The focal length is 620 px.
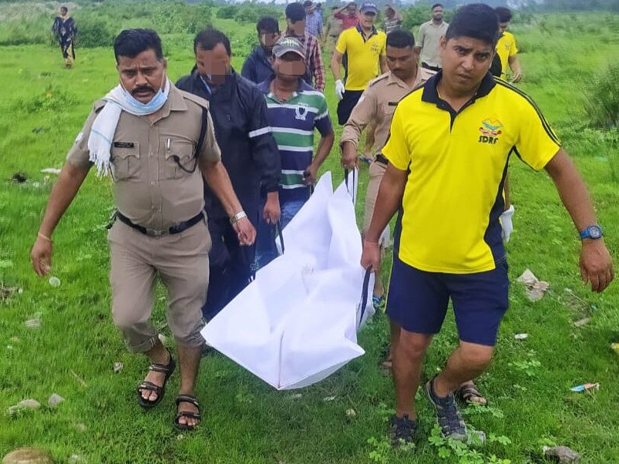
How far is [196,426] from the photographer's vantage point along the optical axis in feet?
10.9

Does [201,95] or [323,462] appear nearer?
[323,462]

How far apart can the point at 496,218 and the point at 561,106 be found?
10.3 metres

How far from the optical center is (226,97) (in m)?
3.78

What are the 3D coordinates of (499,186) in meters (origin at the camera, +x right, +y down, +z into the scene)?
(0.83, -0.20, 2.73)

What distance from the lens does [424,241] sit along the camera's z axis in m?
2.80

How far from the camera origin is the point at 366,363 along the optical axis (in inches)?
157

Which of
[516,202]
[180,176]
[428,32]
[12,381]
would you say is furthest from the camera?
[428,32]

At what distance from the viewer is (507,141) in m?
2.59

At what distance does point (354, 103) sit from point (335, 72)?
61 cm

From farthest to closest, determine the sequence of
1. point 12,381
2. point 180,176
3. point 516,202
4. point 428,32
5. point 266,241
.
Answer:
1. point 428,32
2. point 516,202
3. point 266,241
4. point 12,381
5. point 180,176

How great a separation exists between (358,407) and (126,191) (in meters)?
1.77

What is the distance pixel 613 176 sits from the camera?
305 inches

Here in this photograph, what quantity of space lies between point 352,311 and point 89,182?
537 centimetres

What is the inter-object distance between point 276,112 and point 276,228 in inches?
32.2

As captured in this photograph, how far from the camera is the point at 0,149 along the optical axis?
852 cm

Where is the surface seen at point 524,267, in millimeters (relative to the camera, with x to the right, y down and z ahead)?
(1880, 313, 5435)

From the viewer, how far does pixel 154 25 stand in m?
33.0

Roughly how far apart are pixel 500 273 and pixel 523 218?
161 inches

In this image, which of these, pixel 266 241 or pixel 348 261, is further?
pixel 266 241

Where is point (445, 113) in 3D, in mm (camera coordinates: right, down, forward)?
(580, -503, 2638)

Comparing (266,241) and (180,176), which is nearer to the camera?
(180,176)

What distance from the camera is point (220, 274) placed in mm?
4117
